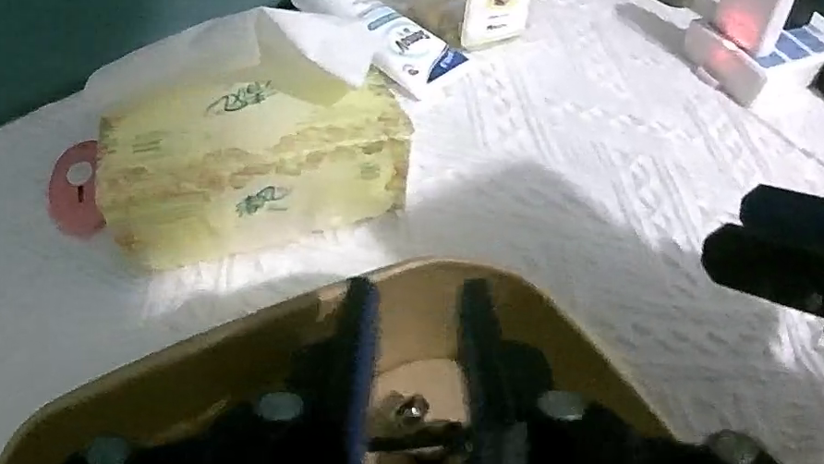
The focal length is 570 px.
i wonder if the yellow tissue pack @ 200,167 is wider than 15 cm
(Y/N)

N

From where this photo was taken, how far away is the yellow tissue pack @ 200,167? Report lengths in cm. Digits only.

18.8

